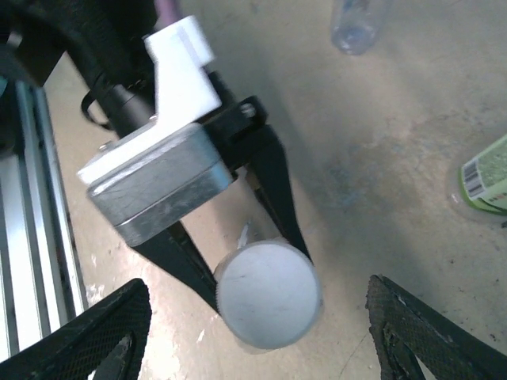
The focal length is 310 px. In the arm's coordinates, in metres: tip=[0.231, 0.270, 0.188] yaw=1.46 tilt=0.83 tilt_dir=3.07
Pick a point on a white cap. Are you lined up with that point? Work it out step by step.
White cap: pixel (268, 289)
Spot straight below the gripper: (261, 295)
Offset right in the picture ≈ 0.002 m
Offset up in the picture ≈ 0.002 m
Picture right, in the arm's axes = (cos(yaw), sin(yaw)) = (cos(1.46), sin(1.46)) = (0.111, 0.994)
Picture up, in the arm's axes = (-sin(yaw), cos(yaw)) = (-0.994, 0.111)
Move = offset right * picture right + offset up * picture up = 0.002 * (0.111, 0.994) + 0.002 * (-0.994, 0.111) = (-0.002, 0.002) m
Goal = tip + move = (0.231, 0.270) + (-0.002, 0.002) = (0.229, 0.272) m
Distance to move = sqrt((-0.002)^2 + 0.002^2) = 0.003 m
Lined up (within 0.02 m)? 0.003 < 0.02, so yes
